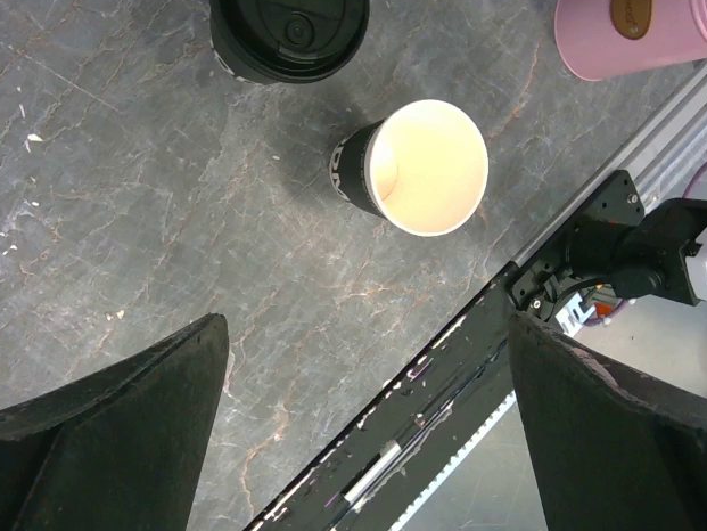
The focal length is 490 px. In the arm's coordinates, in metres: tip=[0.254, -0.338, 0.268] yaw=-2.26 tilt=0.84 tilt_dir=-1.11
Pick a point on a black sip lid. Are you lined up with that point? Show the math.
Black sip lid: at (288, 29)
Going straight down, the gripper lands at: (230, 244)
Gap right in the image: about 0.015 m
Gap up in the image: about 0.124 m
Image right, in the arm's axes = (cos(yaw), sin(yaw)) = (cos(-2.26), sin(-2.26)) = (-0.636, -0.772)
Image up, in the arm's axes = (-sin(yaw), cos(yaw)) = (0.772, -0.636)
Move = gap right * image right + gap up * image up = 0.015 * (-0.636, -0.772) + 0.124 * (0.772, -0.636) = (0.086, -0.090) m
Target = tip + move = (0.254, -0.338) + (0.086, -0.090) = (0.340, -0.428) m
Length of the move = sqrt(0.086^2 + (-0.090)^2) = 0.124 m
Lined up (within 0.02 m)? 0.124 >= 0.02, so no
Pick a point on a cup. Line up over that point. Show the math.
Cup: at (409, 165)
Going straight down, the gripper lands at: (230, 244)
Gap right in the image: about 0.138 m
Gap up in the image: about 0.061 m
Image right, in the arm's axes = (cos(yaw), sin(yaw)) = (cos(-2.26), sin(-2.26)) = (-0.636, -0.772)
Image up, in the arm's axes = (-sin(yaw), cos(yaw)) = (0.772, -0.636)
Move = gap right * image right + gap up * image up = 0.138 * (-0.636, -0.772) + 0.061 * (0.772, -0.636) = (-0.041, -0.145) m
Target = tip + move = (0.254, -0.338) + (-0.041, -0.145) = (0.213, -0.483) m
Length of the move = sqrt((-0.041)^2 + (-0.145)^2) = 0.151 m
Already lined up (within 0.02 m)? 0.151 >= 0.02, so no
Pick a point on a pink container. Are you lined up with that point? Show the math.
Pink container: at (691, 32)
Going straight down, the gripper lands at: (230, 244)
Gap right in the image: about 0.335 m
Gap up in the image: about 0.162 m
Image right, in the arm's axes = (cos(yaw), sin(yaw)) = (cos(-2.26), sin(-2.26)) = (-0.636, -0.772)
Image up, in the arm's axes = (-sin(yaw), cos(yaw)) = (0.772, -0.636)
Move = gap right * image right + gap up * image up = 0.335 * (-0.636, -0.772) + 0.162 * (0.772, -0.636) = (-0.088, -0.362) m
Target = tip + move = (0.254, -0.338) + (-0.088, -0.362) = (0.166, -0.700) m
Length of the move = sqrt((-0.088)^2 + (-0.362)^2) = 0.373 m
Lined up (within 0.02 m)? 0.373 >= 0.02, so no
